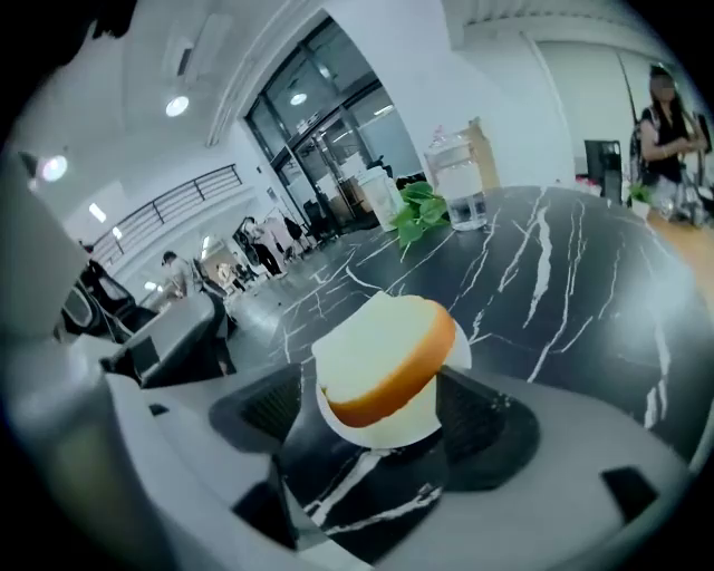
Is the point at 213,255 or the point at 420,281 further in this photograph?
the point at 213,255

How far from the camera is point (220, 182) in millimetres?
3396

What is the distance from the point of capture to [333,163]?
3.137m

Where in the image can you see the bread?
[384,348]

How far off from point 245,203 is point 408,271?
18.576 feet

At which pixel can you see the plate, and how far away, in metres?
[391,434], 0.098 metres

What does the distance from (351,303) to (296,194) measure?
4662mm

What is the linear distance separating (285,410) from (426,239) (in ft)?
1.184

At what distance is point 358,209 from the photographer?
11.372ft

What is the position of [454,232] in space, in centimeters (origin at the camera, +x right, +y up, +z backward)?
(18.8, 10.4, -31.0)

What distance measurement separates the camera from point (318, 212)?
3.870 meters

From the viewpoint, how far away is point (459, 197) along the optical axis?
10.42 inches

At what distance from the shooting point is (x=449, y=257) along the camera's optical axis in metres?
0.251

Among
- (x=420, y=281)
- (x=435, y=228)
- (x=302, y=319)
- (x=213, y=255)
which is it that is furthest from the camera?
(x=213, y=255)

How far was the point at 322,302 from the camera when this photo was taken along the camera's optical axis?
325mm

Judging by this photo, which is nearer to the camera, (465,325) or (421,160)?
(465,325)

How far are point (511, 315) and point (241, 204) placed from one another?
5744mm

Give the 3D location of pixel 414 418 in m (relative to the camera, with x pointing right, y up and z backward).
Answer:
(0.038, -0.098, -0.100)

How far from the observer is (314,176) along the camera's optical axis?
3.471 metres
